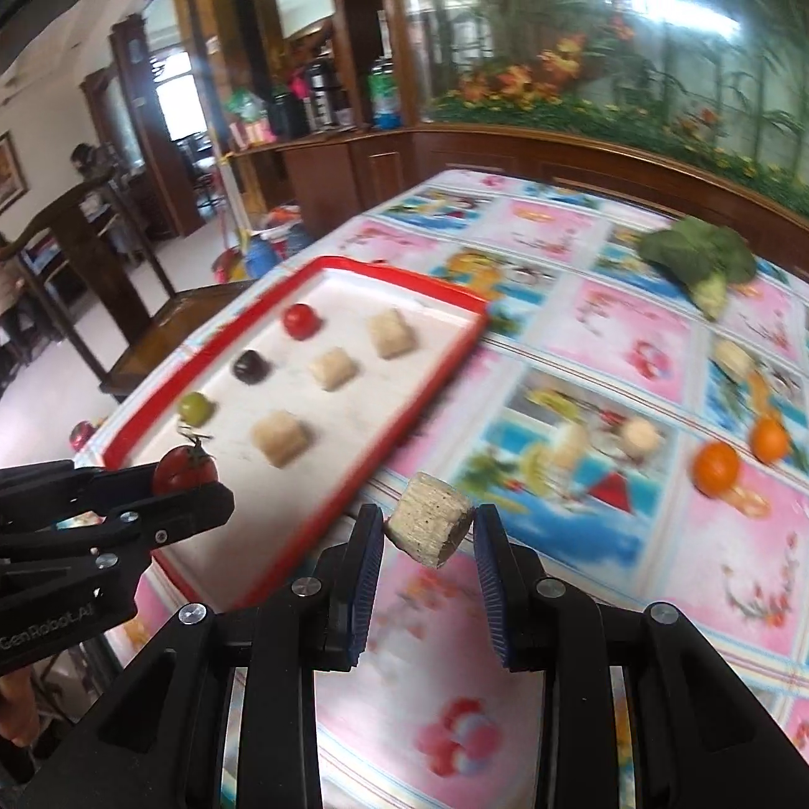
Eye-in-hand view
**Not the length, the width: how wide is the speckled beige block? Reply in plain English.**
The real width of the speckled beige block is roughly 23mm.

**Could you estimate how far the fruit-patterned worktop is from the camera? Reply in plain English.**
From where the picture was taken, the fruit-patterned worktop is about 277mm away.

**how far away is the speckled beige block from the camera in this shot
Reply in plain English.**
The speckled beige block is at a depth of 111mm.

